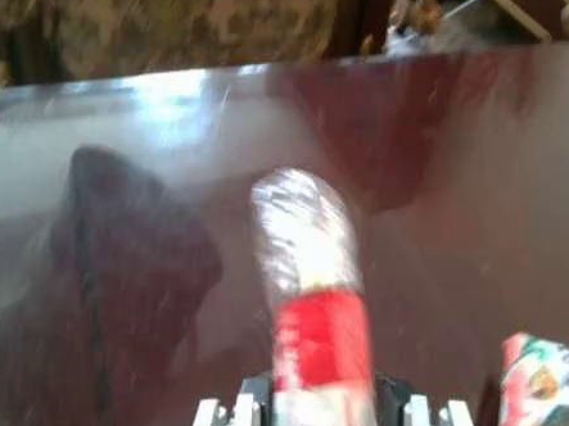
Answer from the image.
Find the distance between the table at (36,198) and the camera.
Approx. 292 millimeters
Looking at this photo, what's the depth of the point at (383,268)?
Approx. 301 millimeters
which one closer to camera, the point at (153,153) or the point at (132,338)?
The point at (132,338)
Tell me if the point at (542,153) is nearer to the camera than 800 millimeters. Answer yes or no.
Yes
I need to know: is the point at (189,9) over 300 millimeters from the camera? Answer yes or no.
Yes
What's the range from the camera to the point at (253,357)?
Approx. 245 millimeters
